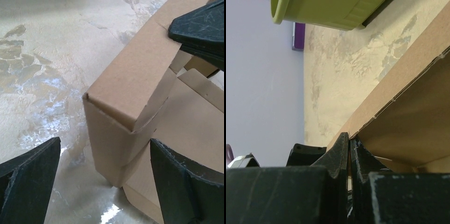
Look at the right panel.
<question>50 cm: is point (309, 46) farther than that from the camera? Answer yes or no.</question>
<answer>yes</answer>
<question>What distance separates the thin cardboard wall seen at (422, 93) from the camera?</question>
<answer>8.8 cm</answer>
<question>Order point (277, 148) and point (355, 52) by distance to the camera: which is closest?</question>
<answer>point (355, 52)</answer>
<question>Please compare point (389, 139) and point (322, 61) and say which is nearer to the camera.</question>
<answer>point (389, 139)</answer>
